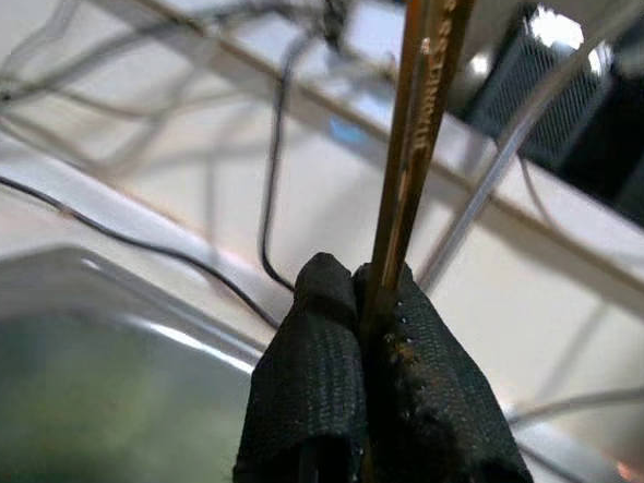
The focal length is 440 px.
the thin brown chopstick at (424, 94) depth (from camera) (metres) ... 0.055
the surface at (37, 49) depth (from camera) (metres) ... 0.380
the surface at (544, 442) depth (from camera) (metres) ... 0.433
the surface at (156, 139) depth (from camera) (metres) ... 0.402
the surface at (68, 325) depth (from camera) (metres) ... 0.276
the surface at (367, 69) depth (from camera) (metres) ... 0.351
